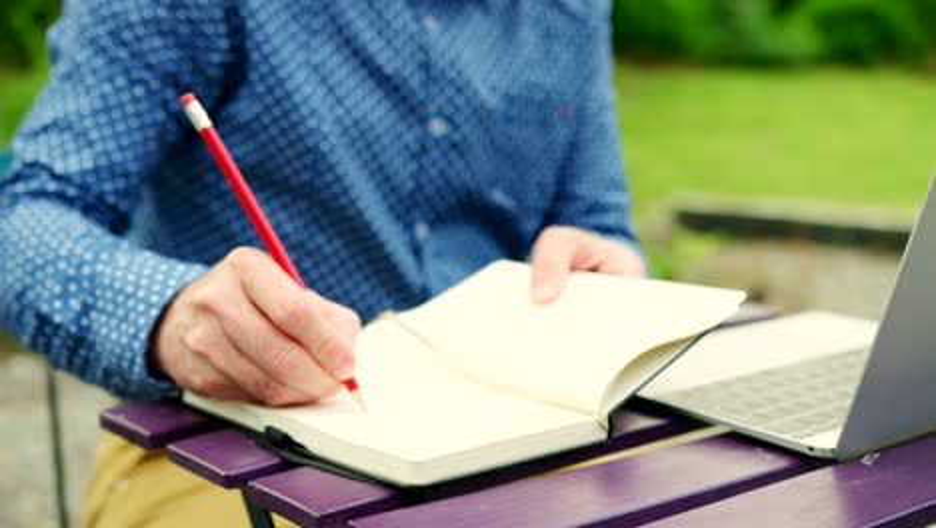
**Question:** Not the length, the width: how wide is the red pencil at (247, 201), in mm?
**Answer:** 7mm

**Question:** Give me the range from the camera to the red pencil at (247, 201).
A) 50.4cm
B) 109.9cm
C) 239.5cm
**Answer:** B

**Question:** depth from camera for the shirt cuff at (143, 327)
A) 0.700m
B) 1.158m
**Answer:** B

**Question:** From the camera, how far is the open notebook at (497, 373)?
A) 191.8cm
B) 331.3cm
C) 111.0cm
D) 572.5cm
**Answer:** C

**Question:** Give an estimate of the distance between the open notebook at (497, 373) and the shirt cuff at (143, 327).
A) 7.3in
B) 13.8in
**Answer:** A

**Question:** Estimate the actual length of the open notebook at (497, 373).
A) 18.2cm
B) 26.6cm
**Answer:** B

